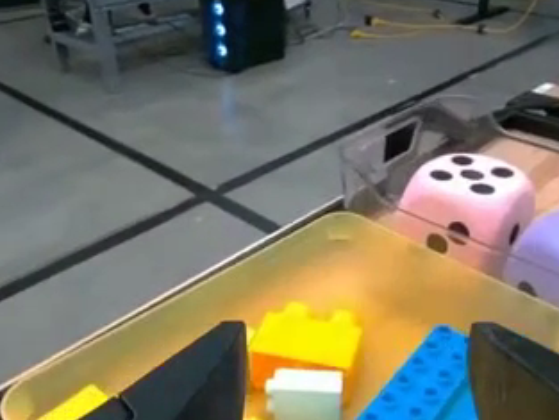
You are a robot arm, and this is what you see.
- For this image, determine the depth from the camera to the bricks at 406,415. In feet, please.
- Approximately 1 ft.
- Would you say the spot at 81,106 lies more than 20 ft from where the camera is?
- Nope.
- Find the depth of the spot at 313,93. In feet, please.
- Approximately 11 ft.
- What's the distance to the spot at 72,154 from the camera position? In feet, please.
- Approximately 9 ft.
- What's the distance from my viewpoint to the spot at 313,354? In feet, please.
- Approximately 1 ft.
